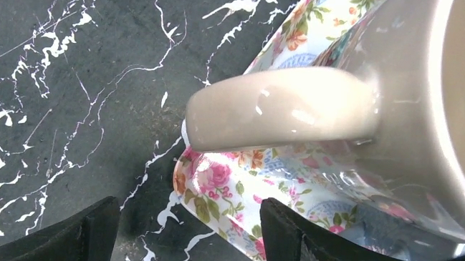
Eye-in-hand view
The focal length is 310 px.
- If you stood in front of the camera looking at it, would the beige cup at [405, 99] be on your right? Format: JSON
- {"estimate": "no"}
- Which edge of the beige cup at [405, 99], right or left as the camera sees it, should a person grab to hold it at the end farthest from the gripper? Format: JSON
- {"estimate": "right"}
